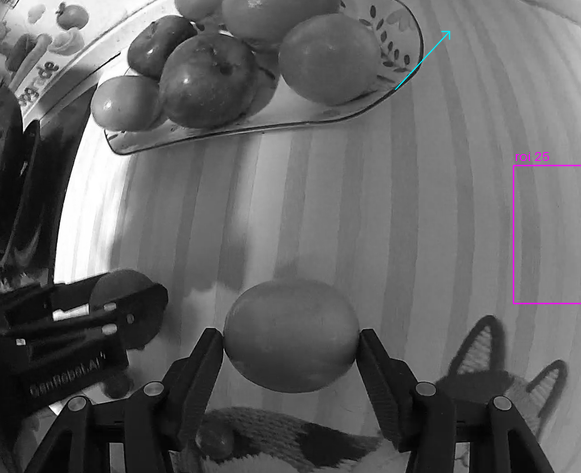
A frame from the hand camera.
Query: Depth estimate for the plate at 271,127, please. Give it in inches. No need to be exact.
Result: 6
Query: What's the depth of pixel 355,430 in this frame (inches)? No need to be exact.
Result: 5
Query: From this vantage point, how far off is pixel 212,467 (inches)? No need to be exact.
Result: 6
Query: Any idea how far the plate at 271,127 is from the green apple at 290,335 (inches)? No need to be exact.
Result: 4
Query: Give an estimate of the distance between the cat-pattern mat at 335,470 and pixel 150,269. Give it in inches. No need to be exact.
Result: 8
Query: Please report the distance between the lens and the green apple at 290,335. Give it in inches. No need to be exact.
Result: 4
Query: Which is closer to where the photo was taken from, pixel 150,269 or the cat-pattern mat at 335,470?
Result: cat-pattern mat at 335,470
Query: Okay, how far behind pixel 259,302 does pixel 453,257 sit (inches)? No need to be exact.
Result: 1
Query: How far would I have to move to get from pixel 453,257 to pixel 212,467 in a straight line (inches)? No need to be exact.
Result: 9
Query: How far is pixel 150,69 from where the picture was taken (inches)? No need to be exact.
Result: 7
